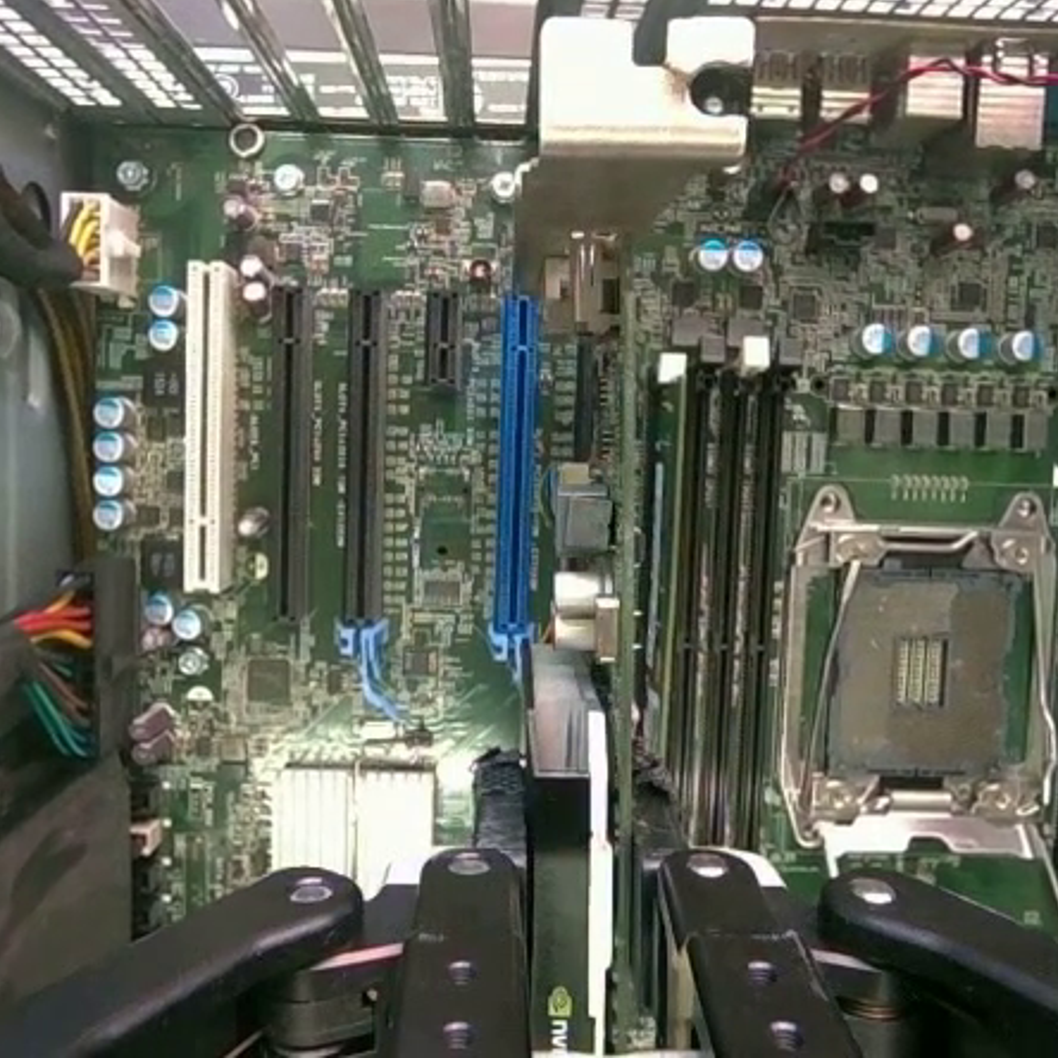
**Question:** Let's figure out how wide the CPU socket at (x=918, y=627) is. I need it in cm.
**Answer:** 7.5 centimetres

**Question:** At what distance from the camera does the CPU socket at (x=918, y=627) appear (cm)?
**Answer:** 26.2 centimetres

